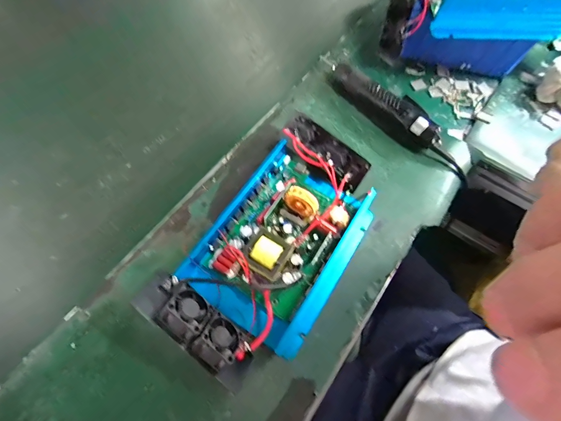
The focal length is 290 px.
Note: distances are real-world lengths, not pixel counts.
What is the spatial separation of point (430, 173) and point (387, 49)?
0.239 meters

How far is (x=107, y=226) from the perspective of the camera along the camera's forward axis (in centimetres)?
120.6

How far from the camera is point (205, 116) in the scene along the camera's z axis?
135.4cm

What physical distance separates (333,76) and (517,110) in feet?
1.017

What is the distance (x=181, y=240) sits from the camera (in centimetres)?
38.3

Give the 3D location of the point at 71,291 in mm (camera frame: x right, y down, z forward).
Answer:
(-764, 297, 1050)

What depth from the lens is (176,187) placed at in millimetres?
1387

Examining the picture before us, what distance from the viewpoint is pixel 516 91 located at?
0.490 meters

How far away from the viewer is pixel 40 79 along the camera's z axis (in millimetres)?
1028

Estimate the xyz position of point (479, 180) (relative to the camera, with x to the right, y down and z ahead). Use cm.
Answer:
(32.8, -5.0, 47.3)

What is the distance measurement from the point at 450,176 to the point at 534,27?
10.53 inches

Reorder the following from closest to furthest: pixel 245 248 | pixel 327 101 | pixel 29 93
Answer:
pixel 245 248 → pixel 327 101 → pixel 29 93

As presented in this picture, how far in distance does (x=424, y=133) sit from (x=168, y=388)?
0.473m

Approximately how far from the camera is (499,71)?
0.488m

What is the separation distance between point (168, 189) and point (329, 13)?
1.148 m

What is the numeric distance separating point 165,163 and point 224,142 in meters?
0.299

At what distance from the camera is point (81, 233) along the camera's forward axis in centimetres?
113.7

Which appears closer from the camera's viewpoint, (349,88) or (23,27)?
(349,88)

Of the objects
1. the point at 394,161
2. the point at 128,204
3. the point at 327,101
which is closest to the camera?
the point at 394,161

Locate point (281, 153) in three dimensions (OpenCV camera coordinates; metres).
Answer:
(0.001, -0.080, 0.405)

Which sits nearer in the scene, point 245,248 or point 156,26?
point 245,248

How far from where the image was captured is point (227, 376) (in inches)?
11.96
